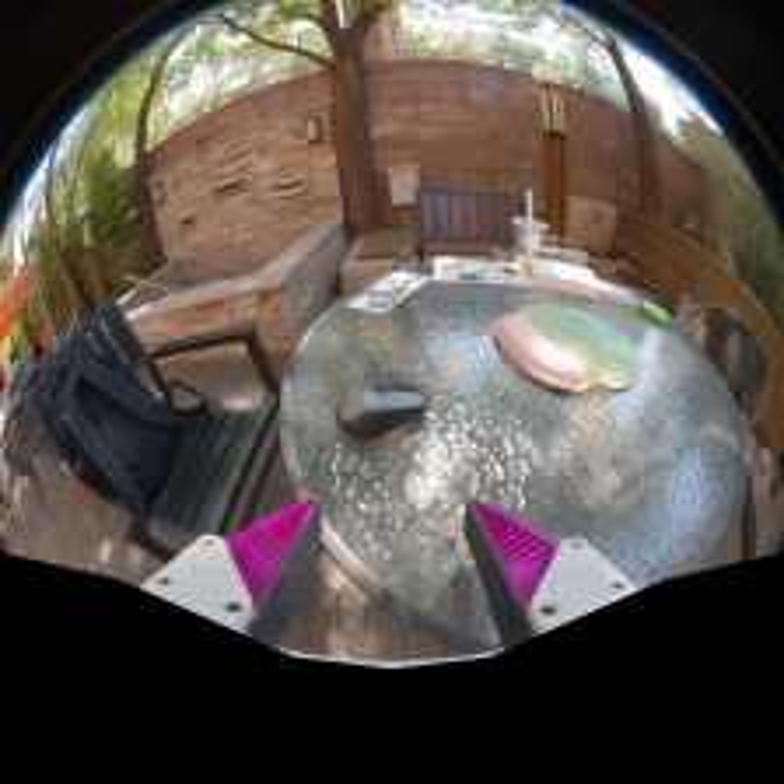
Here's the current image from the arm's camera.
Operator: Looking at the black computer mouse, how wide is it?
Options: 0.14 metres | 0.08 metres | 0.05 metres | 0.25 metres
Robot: 0.05 metres
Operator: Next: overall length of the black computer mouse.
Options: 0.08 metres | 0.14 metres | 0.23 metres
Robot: 0.08 metres
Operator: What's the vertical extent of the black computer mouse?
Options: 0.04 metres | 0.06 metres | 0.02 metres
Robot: 0.04 metres
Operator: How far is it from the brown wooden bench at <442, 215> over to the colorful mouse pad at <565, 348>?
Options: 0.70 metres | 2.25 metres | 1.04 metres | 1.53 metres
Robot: 1.04 metres
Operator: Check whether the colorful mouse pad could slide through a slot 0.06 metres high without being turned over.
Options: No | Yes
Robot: Yes
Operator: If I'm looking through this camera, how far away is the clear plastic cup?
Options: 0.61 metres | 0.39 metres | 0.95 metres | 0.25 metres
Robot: 0.61 metres
